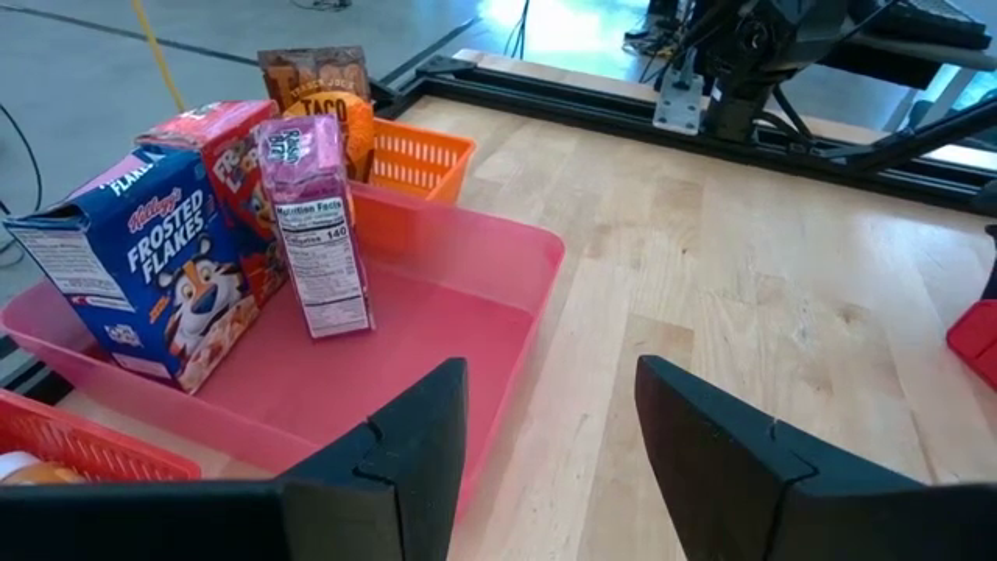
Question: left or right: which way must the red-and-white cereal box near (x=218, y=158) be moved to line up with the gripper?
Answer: Right.

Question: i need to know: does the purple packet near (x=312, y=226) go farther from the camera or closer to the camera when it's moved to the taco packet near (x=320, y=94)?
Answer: Farther.

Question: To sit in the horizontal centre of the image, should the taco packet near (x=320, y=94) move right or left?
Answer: Right.

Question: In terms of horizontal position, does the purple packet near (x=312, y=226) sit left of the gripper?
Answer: Yes.

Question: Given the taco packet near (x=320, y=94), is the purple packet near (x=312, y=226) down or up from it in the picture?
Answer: Down.

